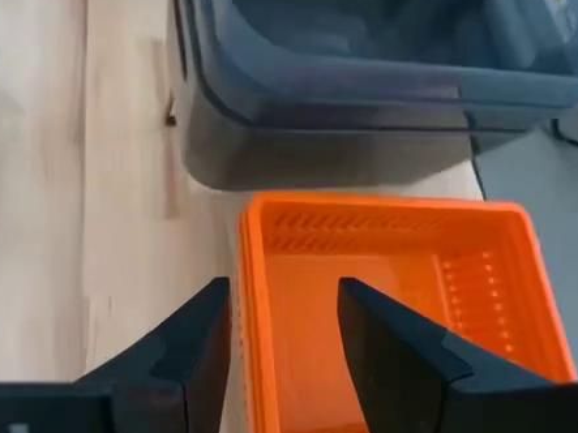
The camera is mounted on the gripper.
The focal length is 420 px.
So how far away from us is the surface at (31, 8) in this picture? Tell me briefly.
About 0.396 meters.
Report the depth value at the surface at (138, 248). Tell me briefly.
Its depth is about 0.360 meters.
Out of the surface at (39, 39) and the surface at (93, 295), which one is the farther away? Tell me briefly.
The surface at (39, 39), by depth.
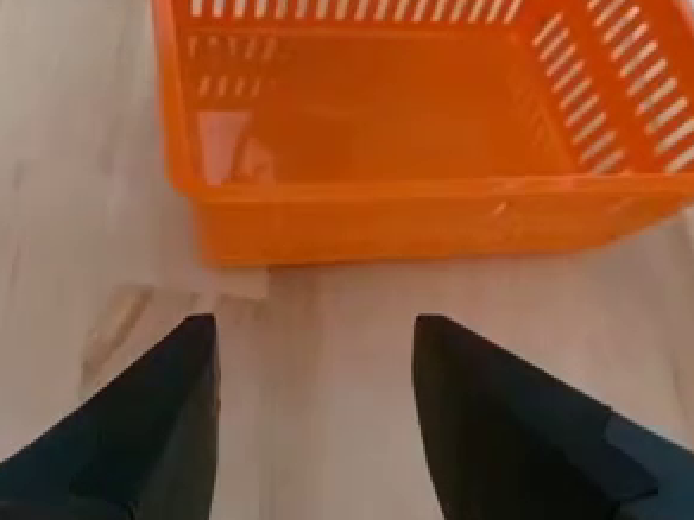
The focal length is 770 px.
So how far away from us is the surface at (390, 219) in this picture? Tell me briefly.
About 0.194 meters.
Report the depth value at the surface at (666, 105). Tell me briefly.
Its depth is about 0.231 meters.
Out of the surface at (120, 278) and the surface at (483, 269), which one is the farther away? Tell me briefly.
The surface at (483, 269), by depth.
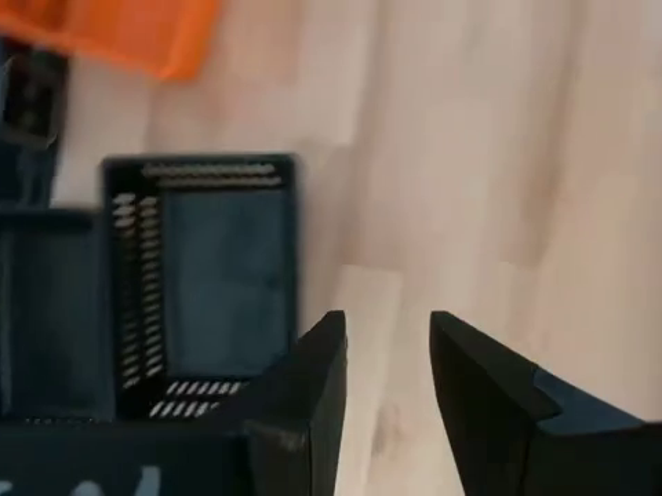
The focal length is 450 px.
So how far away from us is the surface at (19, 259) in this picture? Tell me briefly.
About 0.312 meters.
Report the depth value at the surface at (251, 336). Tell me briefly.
Its depth is about 0.309 meters.
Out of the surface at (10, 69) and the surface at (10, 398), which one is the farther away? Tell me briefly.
The surface at (10, 398), by depth.
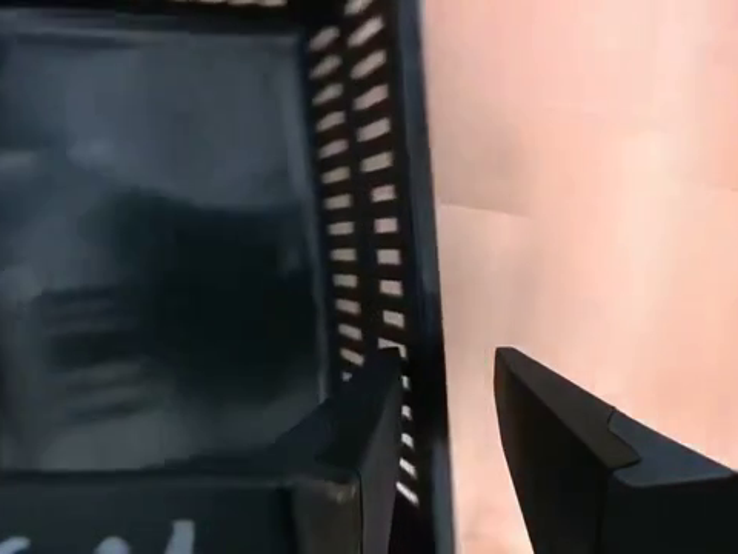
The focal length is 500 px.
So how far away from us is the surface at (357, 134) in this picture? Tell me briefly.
About 0.123 meters.
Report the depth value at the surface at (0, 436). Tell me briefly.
Its depth is about 0.137 meters.
